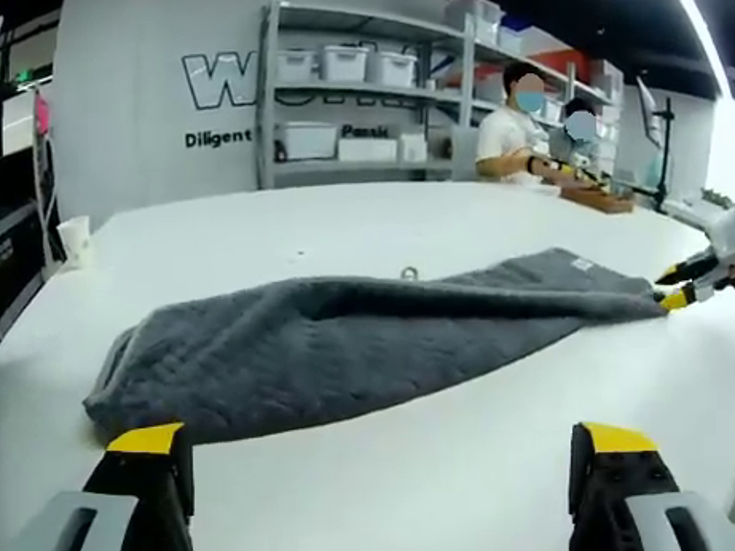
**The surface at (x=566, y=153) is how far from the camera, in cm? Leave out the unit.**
176.3

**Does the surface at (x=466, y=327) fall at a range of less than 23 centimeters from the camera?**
no

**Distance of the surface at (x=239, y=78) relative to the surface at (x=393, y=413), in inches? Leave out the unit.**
106.8

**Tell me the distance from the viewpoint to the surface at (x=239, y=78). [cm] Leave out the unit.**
216.2

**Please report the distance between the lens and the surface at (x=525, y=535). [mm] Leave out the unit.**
138

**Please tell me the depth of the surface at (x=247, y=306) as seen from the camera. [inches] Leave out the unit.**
12.7

